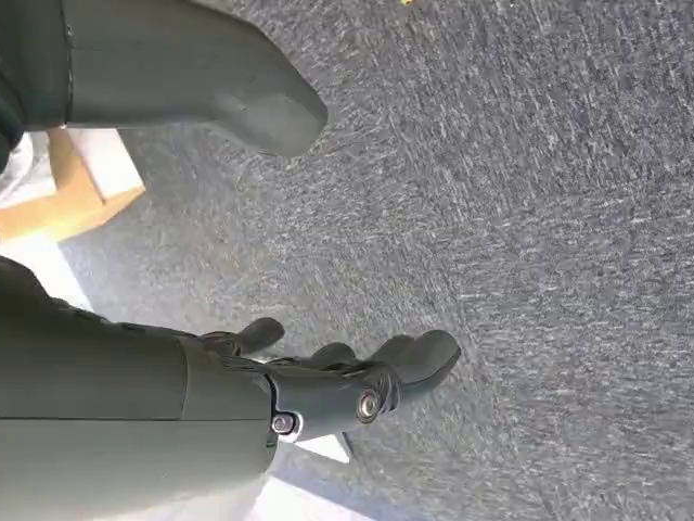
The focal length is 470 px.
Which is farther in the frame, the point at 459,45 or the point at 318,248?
the point at 318,248

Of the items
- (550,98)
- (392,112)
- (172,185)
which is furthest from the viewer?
(172,185)

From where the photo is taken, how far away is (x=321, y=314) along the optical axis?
43.72 inches

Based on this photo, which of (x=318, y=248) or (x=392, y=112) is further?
(x=318, y=248)

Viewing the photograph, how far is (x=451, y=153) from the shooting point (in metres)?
0.705

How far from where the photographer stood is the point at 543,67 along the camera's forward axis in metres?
0.572

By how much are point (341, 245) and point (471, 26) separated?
0.477m

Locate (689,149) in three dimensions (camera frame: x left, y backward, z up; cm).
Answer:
(-36.7, -51.5, 12.0)

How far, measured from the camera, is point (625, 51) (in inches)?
20.24

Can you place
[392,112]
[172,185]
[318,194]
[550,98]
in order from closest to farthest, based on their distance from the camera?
[550,98]
[392,112]
[318,194]
[172,185]

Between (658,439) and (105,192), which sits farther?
(105,192)

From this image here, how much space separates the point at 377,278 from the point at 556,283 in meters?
0.344

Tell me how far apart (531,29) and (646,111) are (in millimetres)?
160

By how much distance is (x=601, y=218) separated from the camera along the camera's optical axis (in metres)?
0.606

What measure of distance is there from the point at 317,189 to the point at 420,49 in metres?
0.348

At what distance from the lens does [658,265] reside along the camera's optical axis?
58.4 centimetres

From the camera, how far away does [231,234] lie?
48.15 inches

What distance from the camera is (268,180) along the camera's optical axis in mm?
1015

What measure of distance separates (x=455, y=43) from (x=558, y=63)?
13.7 centimetres

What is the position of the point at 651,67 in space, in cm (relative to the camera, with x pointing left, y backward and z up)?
(-32.1, -50.6, 20.4)

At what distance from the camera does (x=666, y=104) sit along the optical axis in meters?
0.511

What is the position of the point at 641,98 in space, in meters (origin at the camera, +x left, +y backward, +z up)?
(-0.321, -0.523, 0.177)

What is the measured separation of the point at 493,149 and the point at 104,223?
1.691m
